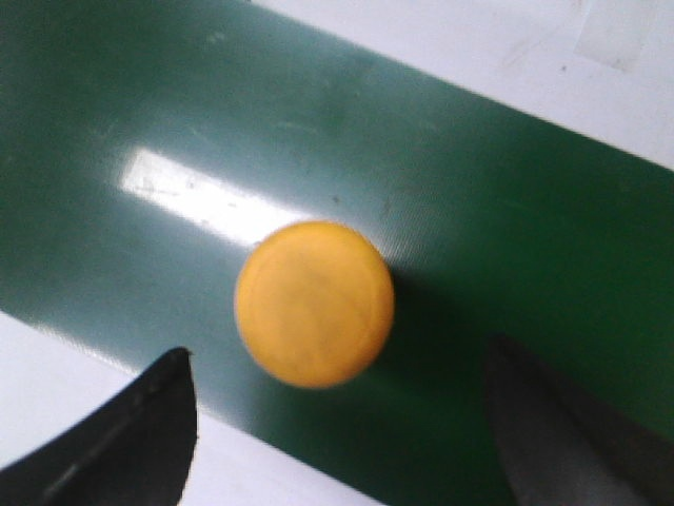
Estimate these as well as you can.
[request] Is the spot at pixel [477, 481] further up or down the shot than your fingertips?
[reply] The spot at pixel [477, 481] is further down in the shot.
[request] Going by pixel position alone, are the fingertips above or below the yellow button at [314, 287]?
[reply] The fingertips appear below the yellow button at [314, 287] in the image.
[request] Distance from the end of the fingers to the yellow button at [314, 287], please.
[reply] 2.3 centimetres from the fingertips.
